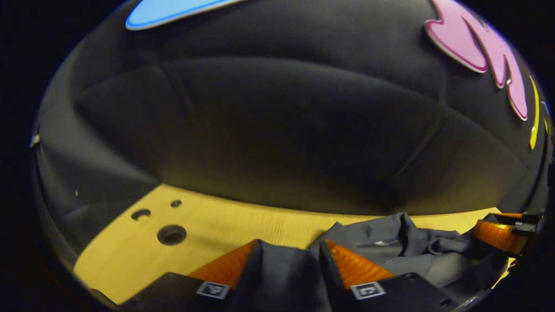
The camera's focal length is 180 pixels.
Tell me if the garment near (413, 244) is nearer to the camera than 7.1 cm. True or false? false
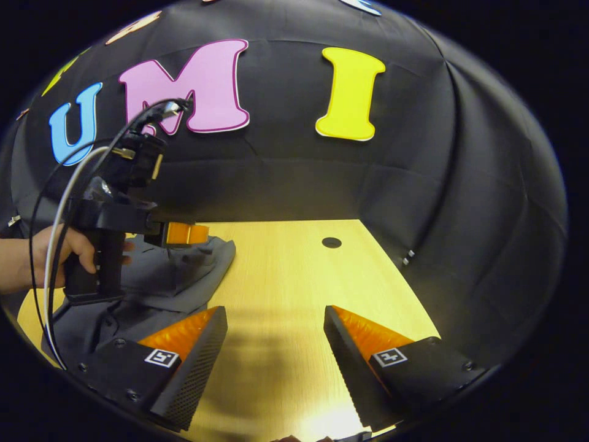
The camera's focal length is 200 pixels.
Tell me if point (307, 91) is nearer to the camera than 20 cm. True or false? false
